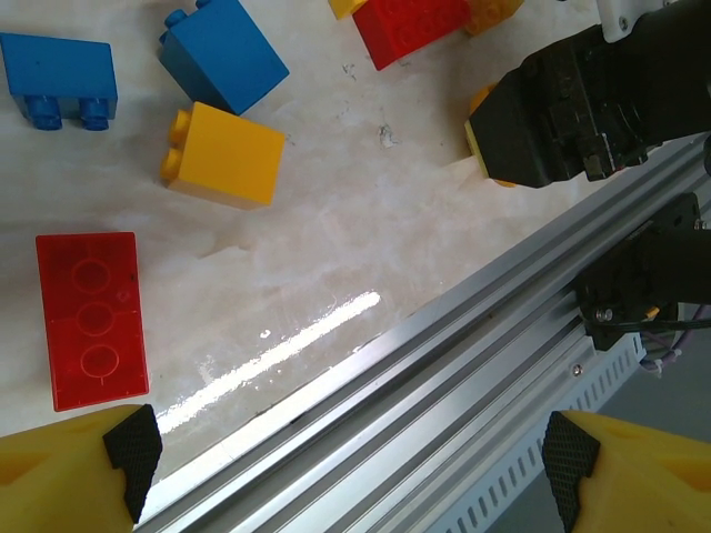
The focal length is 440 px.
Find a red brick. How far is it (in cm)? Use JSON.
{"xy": [91, 320], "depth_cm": 16.1}
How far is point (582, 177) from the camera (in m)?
0.346
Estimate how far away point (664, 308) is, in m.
0.388
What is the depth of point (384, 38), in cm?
22.7
